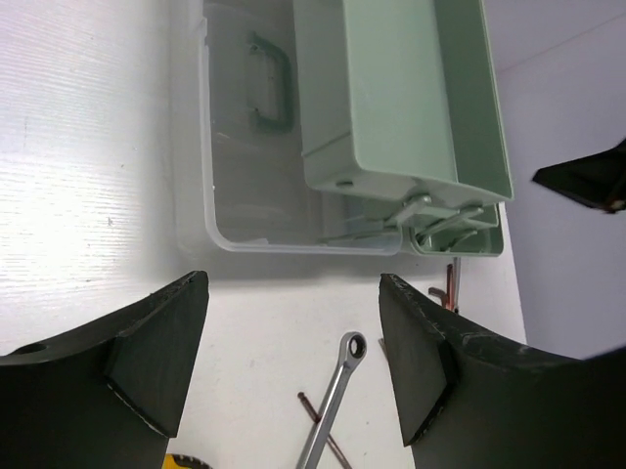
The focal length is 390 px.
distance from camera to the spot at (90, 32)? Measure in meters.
0.342 m
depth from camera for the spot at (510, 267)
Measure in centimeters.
78.9 cm
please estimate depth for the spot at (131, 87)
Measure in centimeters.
35.7 cm
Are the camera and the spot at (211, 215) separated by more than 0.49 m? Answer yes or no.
No
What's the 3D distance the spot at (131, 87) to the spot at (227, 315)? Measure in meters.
0.236 m
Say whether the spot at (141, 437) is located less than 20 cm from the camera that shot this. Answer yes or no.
Yes
